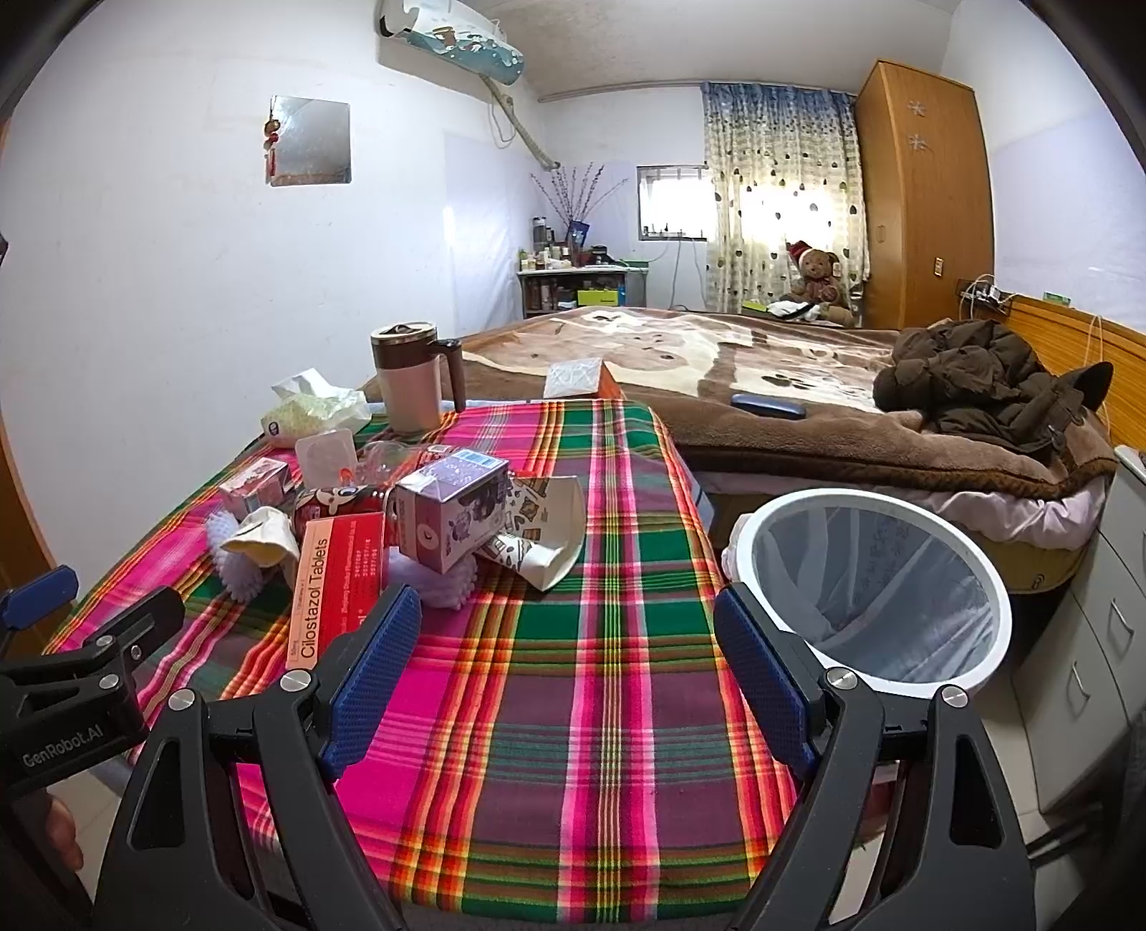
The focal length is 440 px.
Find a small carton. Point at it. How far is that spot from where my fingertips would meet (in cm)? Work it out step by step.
Where the fingertips would meet: pixel (565, 598), depth ~ 12.9 cm
Small carton: pixel (448, 505), depth ~ 23.1 cm
Ahead = object depth - fingertip depth = 23.1 - 12.9 = 10.2 cm
Right of the fingertips ~ -6.2 cm
Down from the fingertips ~ -2.1 cm
Distance = sqrt(ahead**2 + right**2 + down**2) = sqrt(10.2**2 + (-6.2)**2 + (-2.1)**2) = 12.1 cm
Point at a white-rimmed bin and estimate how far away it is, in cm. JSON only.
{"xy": [889, 593], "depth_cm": 33.5}
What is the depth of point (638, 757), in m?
0.167
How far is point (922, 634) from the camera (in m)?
0.283
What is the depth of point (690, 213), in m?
2.363
